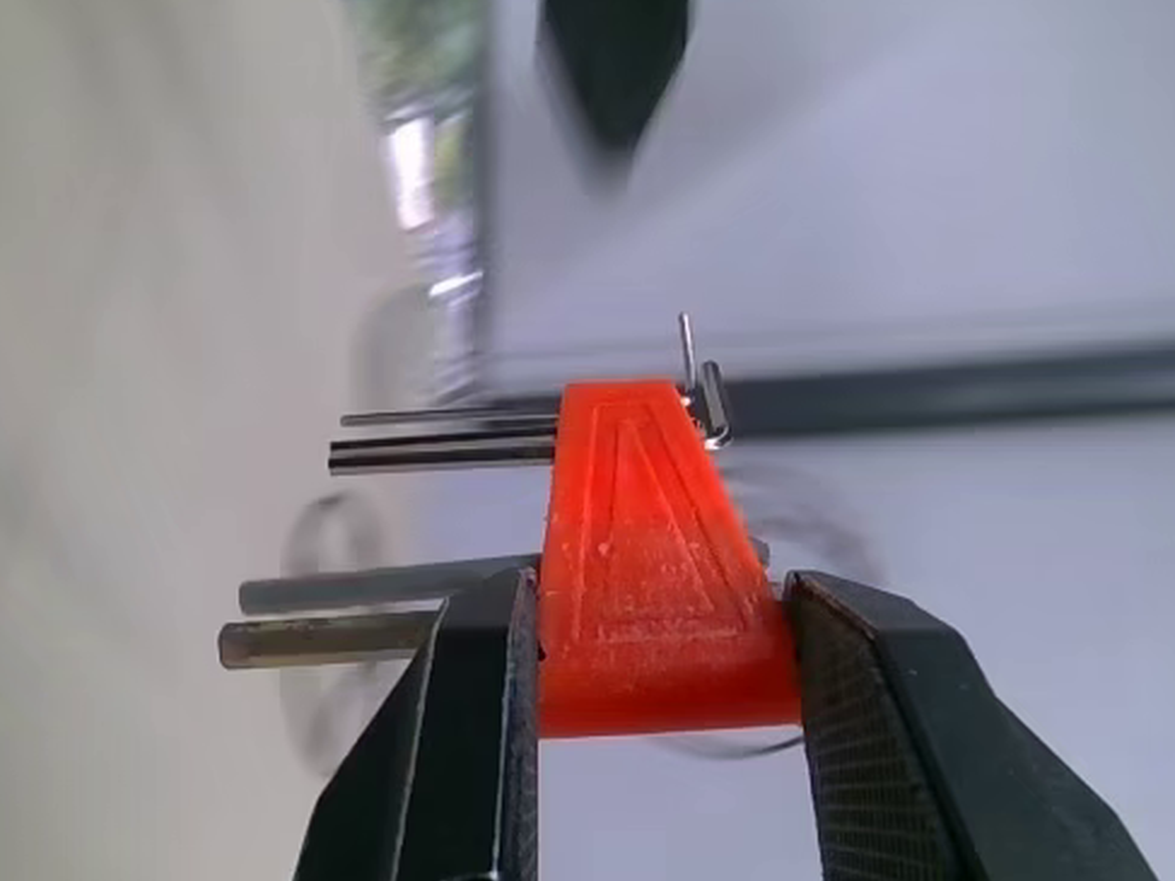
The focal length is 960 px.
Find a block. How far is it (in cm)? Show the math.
Position in the image: (645, 566)
Endpoints: (542, 561), (759, 553)
Size in the image = sqrt((759 - 542)^2 + (561 - 553)^2) = 217 px
Actual size: about 2.4 cm
Distance from the camera = focal length * actual size / size in the image = 960 * 2.4 / 217 = 10.6 cm
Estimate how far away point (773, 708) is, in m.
0.10
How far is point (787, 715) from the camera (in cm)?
9.5
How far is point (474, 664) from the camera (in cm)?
7.4
